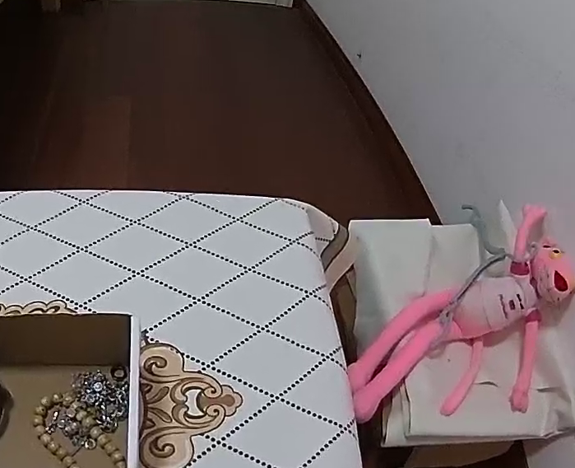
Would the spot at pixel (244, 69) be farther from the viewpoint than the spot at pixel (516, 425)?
Yes

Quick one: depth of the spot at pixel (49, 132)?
128.0 cm

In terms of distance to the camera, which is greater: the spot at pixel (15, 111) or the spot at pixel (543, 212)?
The spot at pixel (15, 111)

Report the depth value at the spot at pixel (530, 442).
81.6 cm

